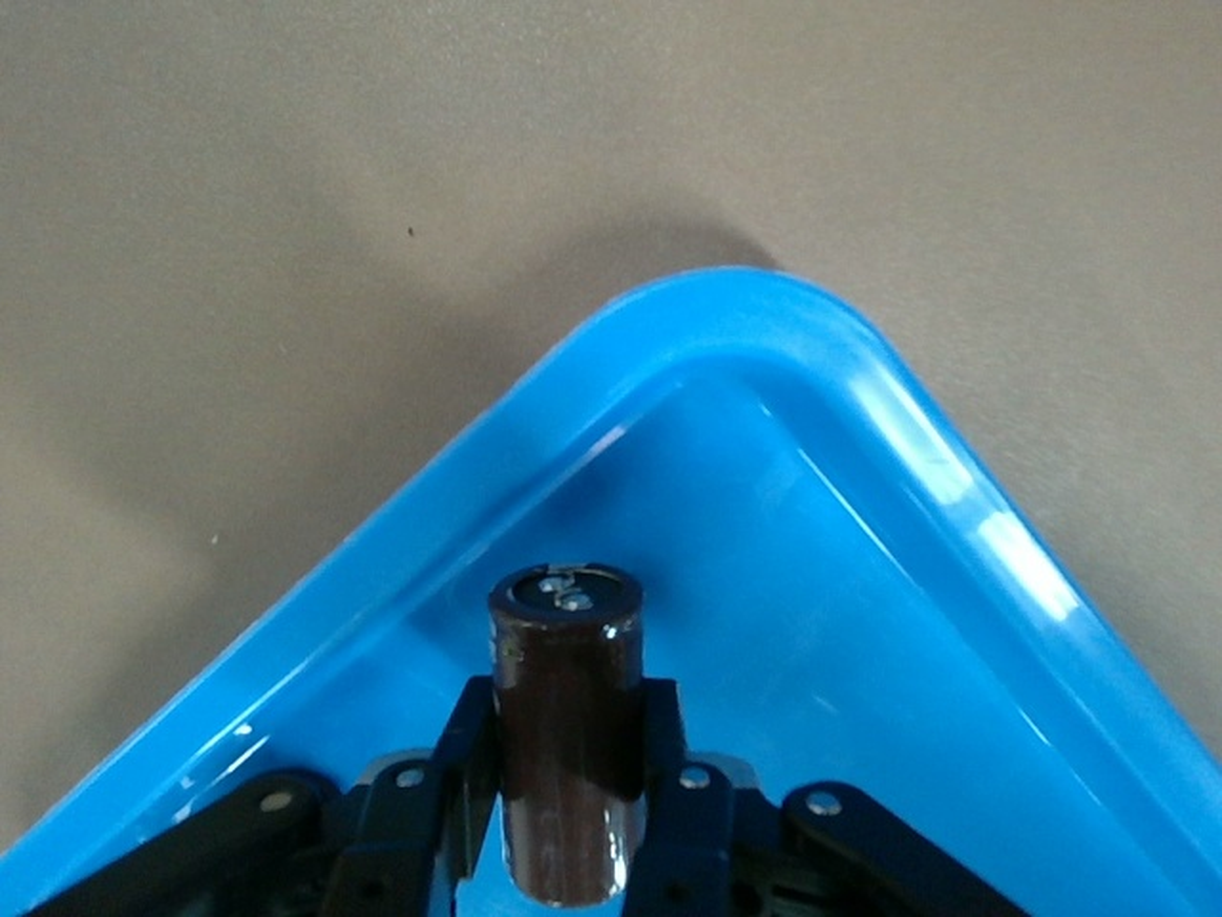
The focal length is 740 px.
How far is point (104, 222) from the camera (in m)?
0.152
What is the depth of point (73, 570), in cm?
18.1
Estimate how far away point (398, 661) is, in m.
0.182
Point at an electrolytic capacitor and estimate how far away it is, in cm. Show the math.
Position in the image: (566, 621)
Edge pixels: (502, 738), (640, 733)
Apparent size = √((640 - 502)² + (738 - 733)²) = 138 px
Real size ≈ 2.6 cm
Distance = focal length · real size / apparent size = 740 · 2.6 / 138 = 13.9 cm
